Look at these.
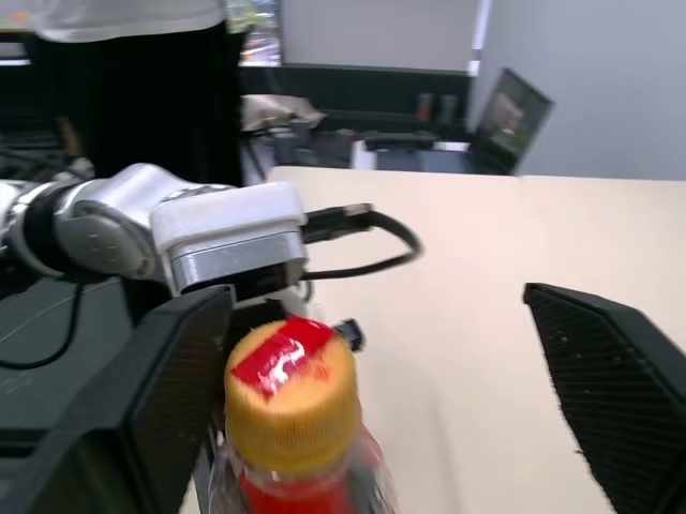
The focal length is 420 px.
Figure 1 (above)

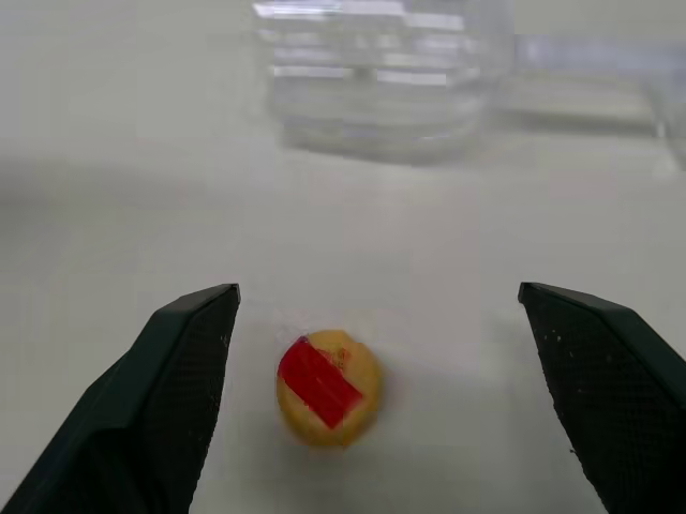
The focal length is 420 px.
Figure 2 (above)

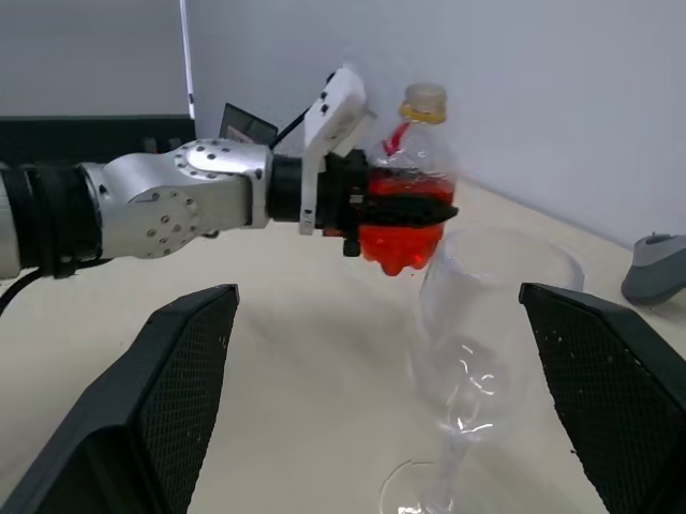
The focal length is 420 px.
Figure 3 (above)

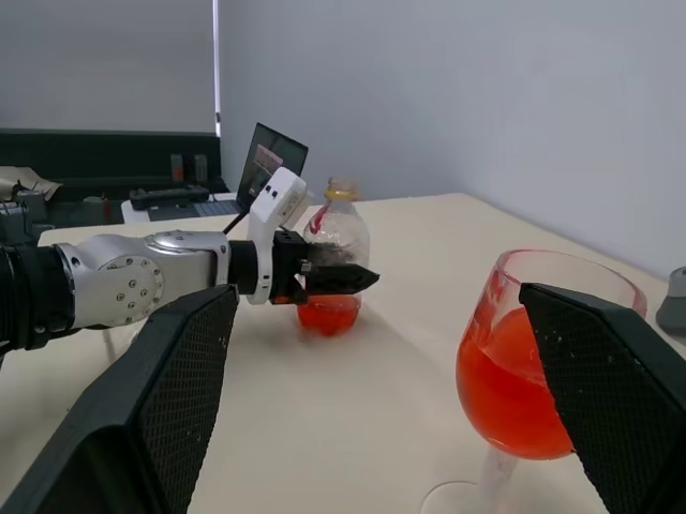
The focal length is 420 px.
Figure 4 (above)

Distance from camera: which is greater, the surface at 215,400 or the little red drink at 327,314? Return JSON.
{"value": "little red drink at 327,314"}
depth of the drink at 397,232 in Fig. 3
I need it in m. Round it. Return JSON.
{"value_m": 0.30}
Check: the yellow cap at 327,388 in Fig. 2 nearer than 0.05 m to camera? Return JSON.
{"value": false}
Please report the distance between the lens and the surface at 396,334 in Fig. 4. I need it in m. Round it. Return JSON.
{"value_m": 0.42}
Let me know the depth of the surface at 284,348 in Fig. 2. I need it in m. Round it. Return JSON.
{"value_m": 0.11}
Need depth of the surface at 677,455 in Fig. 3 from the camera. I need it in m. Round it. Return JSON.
{"value_m": 0.06}
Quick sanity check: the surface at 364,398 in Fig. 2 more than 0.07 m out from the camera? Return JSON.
{"value": true}
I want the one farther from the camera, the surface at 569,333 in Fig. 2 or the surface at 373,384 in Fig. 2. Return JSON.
{"value": "surface at 373,384 in Fig. 2"}
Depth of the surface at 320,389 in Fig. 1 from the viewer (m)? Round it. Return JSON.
{"value_m": 0.08}
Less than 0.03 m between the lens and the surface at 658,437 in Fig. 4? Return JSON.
{"value": false}
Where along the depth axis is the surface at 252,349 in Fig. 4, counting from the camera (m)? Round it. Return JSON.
{"value_m": 0.37}
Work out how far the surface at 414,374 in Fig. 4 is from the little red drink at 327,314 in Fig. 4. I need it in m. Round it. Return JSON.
{"value_m": 0.09}
